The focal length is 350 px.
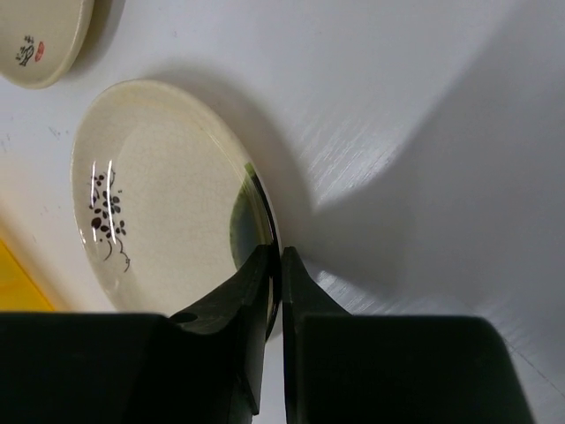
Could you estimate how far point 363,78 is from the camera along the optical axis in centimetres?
11.7

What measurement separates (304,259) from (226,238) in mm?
39

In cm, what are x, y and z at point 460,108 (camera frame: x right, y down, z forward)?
(5.2, -3.1, 10.4)

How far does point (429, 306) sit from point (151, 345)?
4.57 inches

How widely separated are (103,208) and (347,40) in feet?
0.559

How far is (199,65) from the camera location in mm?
152

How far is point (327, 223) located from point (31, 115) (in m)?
0.234

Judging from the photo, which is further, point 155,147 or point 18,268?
point 18,268

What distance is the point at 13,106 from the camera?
0.251 meters

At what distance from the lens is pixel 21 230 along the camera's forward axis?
303 mm

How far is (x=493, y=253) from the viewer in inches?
4.34

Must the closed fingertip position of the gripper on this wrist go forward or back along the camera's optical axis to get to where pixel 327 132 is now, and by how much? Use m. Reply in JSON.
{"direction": "back", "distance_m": 0.020}

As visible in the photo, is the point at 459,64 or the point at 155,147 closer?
the point at 459,64

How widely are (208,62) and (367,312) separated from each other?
4.91 inches

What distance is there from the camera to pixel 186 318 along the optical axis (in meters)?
0.072

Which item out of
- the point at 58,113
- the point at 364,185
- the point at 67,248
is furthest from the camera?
the point at 67,248

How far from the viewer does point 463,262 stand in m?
0.116

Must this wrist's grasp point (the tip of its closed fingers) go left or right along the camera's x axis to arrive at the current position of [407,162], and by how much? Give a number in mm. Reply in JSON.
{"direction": "right", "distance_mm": 45}

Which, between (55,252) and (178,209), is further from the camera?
(55,252)

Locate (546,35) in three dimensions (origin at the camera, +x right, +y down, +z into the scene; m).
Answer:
(0.067, -0.045, 0.090)

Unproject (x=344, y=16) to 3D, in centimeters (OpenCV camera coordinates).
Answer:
(1.8, -6.4, 11.5)

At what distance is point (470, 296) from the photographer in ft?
0.386

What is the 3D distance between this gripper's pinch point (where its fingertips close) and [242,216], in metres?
0.023

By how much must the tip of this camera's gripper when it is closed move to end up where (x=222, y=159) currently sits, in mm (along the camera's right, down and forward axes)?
(-24, -41, 2)

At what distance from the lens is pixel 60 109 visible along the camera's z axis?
0.219 m

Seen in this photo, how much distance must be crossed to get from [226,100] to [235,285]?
0.087m

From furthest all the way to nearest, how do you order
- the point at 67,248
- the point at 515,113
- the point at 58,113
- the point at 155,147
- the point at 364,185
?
the point at 67,248 > the point at 58,113 > the point at 155,147 > the point at 364,185 > the point at 515,113
